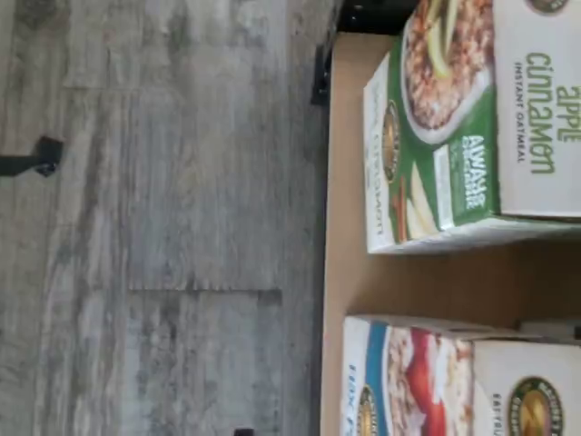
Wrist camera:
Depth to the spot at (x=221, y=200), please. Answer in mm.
~484 millimeters

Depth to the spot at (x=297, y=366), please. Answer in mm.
~469 millimeters

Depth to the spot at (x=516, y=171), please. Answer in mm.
~209 millimeters

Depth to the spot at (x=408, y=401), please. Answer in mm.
~255 millimeters

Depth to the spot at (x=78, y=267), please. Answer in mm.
~468 millimeters

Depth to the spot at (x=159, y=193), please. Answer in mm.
~481 millimeters

